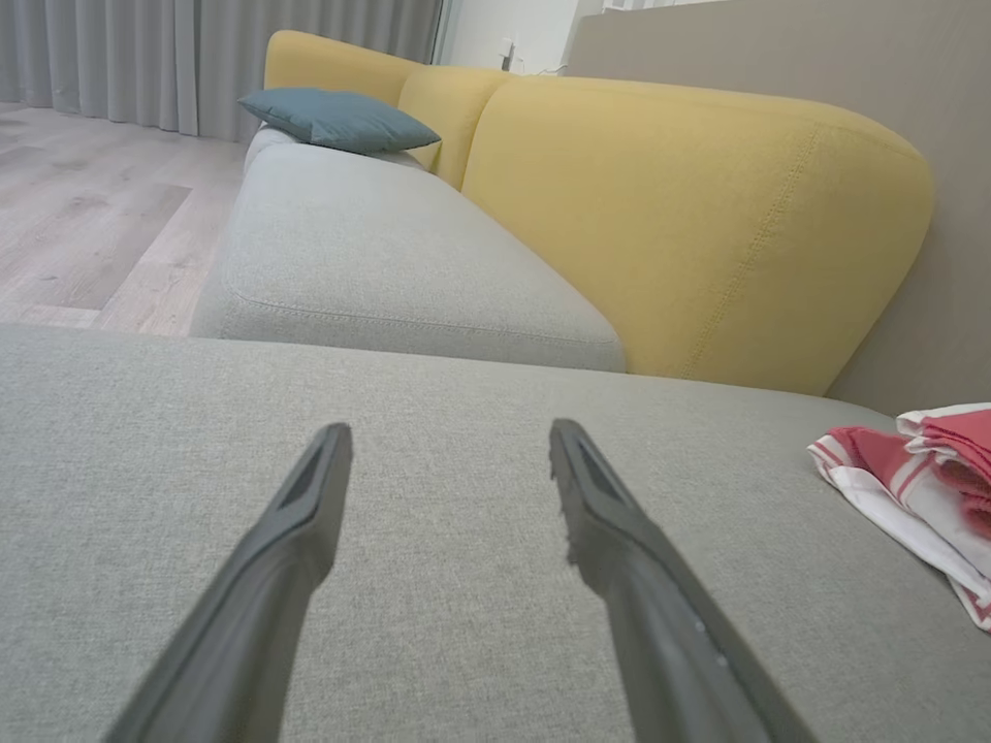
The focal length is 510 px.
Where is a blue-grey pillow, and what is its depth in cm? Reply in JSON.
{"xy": [339, 120], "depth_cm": 148.5}
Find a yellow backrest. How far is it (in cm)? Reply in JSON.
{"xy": [724, 210], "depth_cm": 62.7}
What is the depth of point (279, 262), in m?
0.600
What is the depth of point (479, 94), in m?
1.533
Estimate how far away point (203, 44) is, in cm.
294.3
